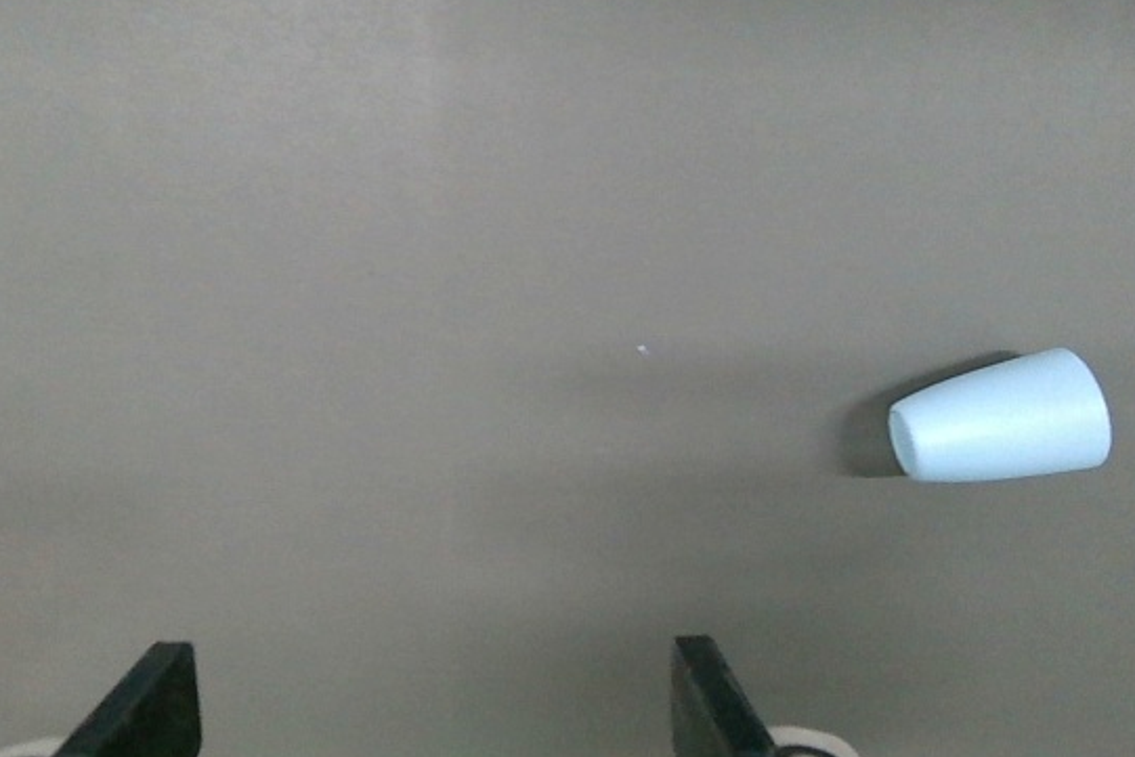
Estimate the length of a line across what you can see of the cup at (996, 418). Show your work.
Real span ≈ 7.2 cm
Edge pixels: (987, 368), (1009, 479)
Span in the image = √((1009 - 987)² + (479 - 368)²) = 113 px
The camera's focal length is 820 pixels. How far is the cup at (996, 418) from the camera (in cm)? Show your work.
Depth = focal length · real span / span in the image = 820 · 7.2 / 113 = 52.2 cm
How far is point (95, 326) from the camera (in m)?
0.564
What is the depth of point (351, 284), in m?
0.551
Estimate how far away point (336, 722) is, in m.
0.639
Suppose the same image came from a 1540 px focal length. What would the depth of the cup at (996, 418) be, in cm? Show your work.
Depth = focal length · real span / span in the image = 1540 · 7.2 / 113 = 98.1 cm
